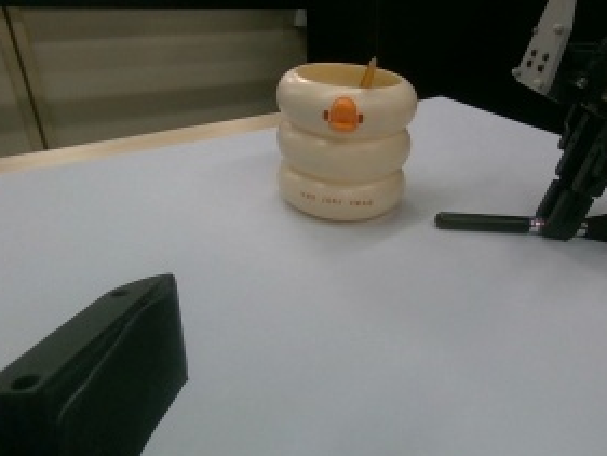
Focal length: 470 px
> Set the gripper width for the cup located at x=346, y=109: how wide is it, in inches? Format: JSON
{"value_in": 3.8}
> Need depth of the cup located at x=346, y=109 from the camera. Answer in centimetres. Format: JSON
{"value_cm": 30.3}
